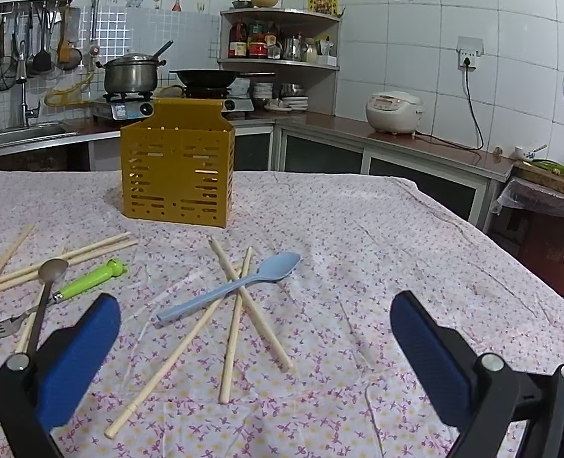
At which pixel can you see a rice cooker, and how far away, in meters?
(393, 111), 1.341 meters

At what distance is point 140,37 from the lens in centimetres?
140.0

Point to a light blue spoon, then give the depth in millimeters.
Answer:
[242, 284], 310 millimeters

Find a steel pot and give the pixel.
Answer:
(130, 75)

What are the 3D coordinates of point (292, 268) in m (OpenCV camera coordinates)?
(0.012, 0.042, 0.349)

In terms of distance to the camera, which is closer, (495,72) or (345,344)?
(345,344)

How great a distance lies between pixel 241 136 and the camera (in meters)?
1.461

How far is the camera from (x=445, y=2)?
1.245 m

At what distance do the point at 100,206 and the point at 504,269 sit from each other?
597 mm

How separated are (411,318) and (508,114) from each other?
5.496 feet

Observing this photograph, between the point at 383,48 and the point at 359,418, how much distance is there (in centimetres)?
189.5

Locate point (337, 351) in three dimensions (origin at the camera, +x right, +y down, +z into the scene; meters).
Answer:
(0.046, 0.101, 0.251)

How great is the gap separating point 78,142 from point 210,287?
100.9cm

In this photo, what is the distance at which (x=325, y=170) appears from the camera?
4.846 feet

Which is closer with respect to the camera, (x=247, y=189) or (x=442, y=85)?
(x=247, y=189)

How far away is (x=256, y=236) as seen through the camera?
0.426 metres

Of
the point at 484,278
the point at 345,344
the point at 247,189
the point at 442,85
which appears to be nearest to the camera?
the point at 345,344

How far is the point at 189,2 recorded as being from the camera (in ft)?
4.940

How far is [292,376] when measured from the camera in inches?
8.88

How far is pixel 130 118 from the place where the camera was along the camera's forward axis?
3.566 ft
